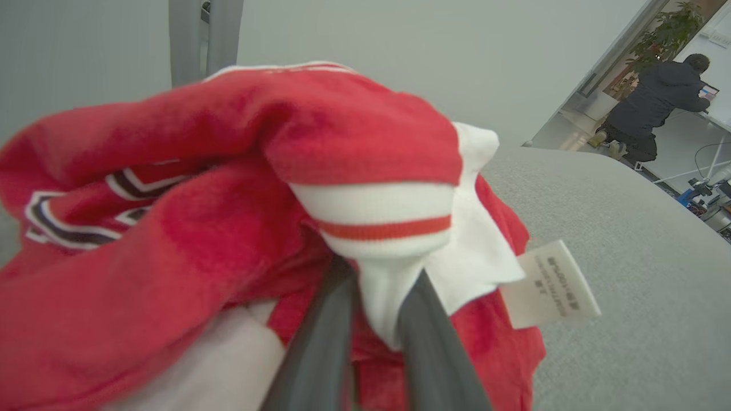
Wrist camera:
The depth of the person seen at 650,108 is 200.2 cm.
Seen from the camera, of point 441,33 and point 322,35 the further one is point 441,33.
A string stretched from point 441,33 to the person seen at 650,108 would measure 258.3 cm.
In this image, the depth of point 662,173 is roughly 216.8 cm.
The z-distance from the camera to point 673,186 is 211.9 cm.
